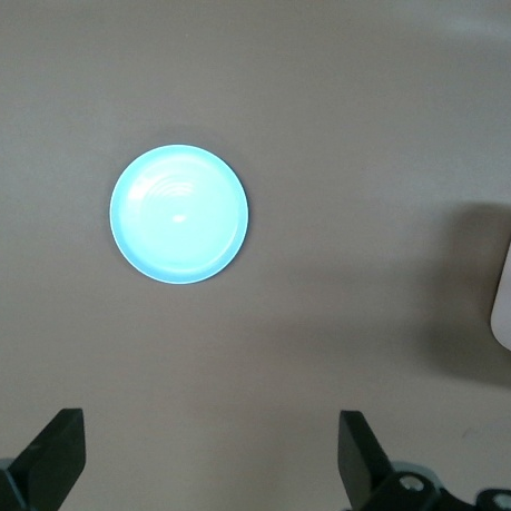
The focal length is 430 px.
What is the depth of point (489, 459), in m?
0.642
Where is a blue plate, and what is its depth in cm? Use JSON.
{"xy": [179, 200], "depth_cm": 58.9}
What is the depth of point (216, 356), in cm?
62.0
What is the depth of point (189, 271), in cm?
59.8
